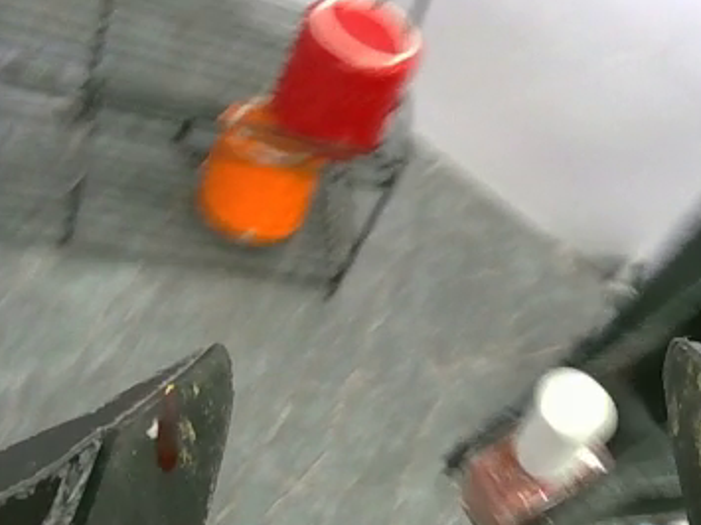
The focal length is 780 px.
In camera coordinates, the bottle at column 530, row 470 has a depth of 18.0 centimeters.
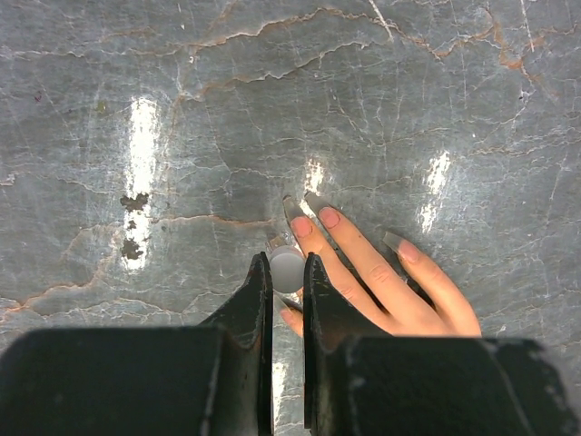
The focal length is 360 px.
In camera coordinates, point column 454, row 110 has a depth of 20.4 centimeters.
